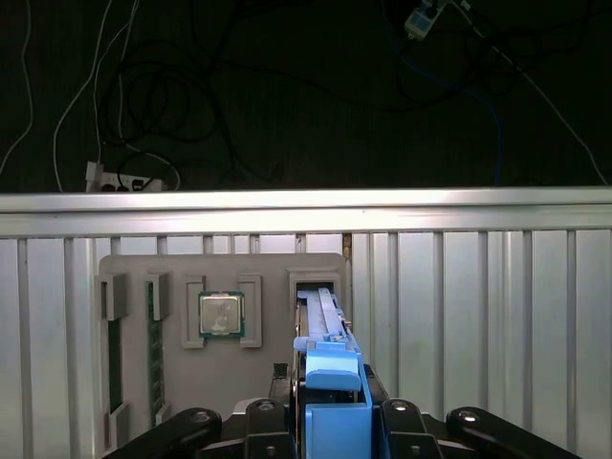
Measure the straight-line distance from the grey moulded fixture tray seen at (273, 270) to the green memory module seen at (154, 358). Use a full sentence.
The grey moulded fixture tray and the green memory module are 4.6in apart.

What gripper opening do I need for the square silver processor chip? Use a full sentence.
The true width of the square silver processor chip is 1.4in.

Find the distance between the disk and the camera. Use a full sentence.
Relative to the camera, the disk sits at a depth of 7.3in.

